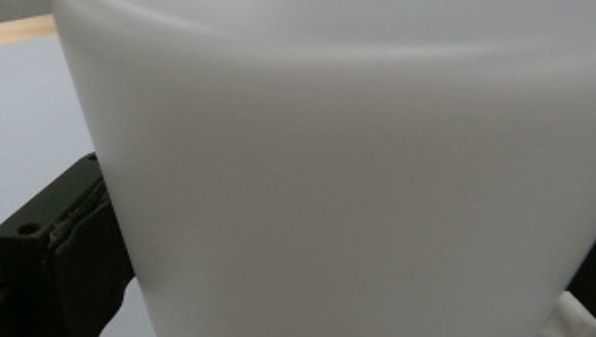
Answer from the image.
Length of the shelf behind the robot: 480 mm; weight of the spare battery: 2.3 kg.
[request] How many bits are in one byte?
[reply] Eight bits
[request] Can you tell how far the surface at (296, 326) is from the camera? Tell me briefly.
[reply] Looks like 6.2 cm.
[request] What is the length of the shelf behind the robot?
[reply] The shelf behind the robot is 480 mm long.
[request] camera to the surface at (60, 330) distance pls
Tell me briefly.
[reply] Close to 7.1 cm.
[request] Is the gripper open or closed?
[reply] It is open, with its dark fingers spread apart on either side of the frame.
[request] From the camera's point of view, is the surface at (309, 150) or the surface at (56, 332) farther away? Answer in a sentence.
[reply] The surface at (56, 332) is further.
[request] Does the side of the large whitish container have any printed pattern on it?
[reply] No, it looks plain and smooth with no print.
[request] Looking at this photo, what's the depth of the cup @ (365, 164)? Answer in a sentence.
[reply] I'd estimate 4.7 cm.
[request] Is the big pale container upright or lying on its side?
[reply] It looks upright, with its rim at the top.
